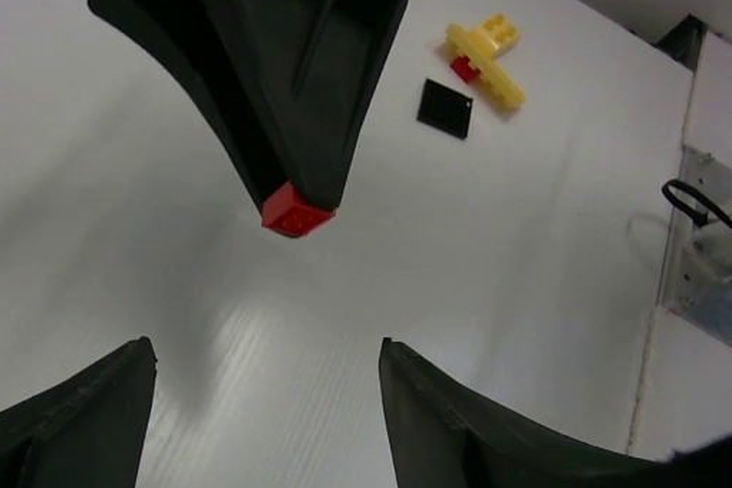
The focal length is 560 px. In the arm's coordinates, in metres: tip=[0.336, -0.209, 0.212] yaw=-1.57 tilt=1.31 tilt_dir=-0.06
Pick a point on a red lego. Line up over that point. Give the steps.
Red lego: pixel (289, 214)
Where the gripper would land: (202, 461)
Gap right in the picture ≈ 0.009 m
Gap up in the picture ≈ 0.052 m
Picture right, in the arm's axes = (cos(yaw), sin(yaw)) = (cos(-1.57), sin(-1.57)) = (0.001, -1.000)
Picture up, in the arm's axes = (-sin(yaw), cos(yaw)) = (1.000, 0.001)
Move = gap right × picture right + gap up × picture up = 0.009 × (0.001, -1.000) + 0.052 × (1.000, 0.001) = (0.052, -0.009) m
Goal = tip + move = (0.336, -0.209) + (0.052, -0.009) = (0.388, -0.218) m
Distance to move = √(0.052² + (-0.009)²) = 0.053 m
Already lined up (within 0.02 m)? 0.053 ≥ 0.02, so no
